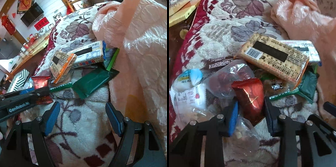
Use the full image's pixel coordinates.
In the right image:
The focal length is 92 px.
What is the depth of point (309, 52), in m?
0.158
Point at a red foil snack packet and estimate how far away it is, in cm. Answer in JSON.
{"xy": [251, 95], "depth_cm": 9.9}
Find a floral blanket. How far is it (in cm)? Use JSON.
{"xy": [228, 35], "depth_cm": 22.1}
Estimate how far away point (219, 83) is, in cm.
12.2
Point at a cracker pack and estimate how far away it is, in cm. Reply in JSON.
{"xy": [274, 60], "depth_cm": 13.3}
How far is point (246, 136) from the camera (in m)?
0.084
